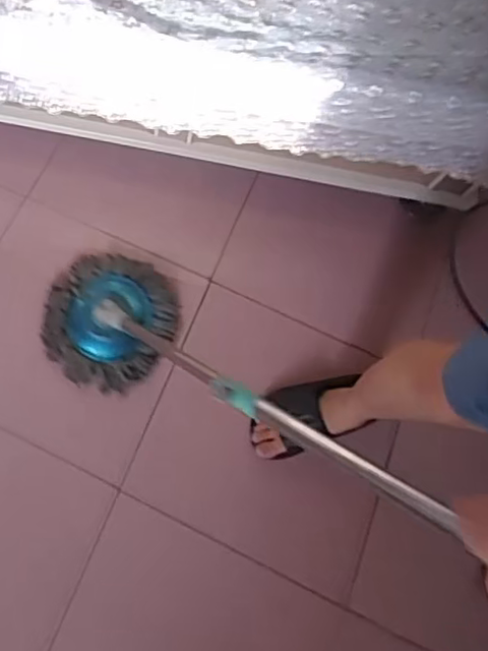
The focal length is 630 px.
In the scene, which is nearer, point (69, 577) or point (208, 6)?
point (208, 6)

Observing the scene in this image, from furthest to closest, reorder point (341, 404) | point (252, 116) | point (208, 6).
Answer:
point (341, 404)
point (252, 116)
point (208, 6)

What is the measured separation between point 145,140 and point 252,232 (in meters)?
0.32

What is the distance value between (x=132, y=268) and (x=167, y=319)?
12.2cm

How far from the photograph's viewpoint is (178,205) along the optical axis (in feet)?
4.34

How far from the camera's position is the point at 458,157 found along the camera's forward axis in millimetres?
1011

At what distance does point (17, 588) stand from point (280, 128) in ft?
2.96

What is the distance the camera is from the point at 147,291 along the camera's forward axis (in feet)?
3.97

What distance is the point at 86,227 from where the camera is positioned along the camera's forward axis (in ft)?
4.15

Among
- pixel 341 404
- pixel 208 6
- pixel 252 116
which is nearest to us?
pixel 208 6

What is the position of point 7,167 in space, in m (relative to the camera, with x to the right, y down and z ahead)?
(-0.479, -0.320, 1.202)

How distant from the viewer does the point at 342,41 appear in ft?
2.77

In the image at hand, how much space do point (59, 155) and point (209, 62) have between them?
50.0cm

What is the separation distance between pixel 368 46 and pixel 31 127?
66.9 centimetres

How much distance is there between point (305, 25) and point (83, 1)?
31.2 cm

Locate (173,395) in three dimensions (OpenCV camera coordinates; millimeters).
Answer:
(-142, 125, 1274)

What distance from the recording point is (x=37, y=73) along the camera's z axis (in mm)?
888

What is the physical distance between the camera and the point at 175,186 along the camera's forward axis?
130.7 centimetres

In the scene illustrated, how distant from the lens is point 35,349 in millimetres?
1226

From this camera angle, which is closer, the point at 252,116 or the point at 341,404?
the point at 252,116

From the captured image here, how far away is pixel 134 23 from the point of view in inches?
31.02

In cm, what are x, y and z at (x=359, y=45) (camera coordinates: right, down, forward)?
(16.1, -38.8, 84.8)

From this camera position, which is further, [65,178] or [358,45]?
[65,178]
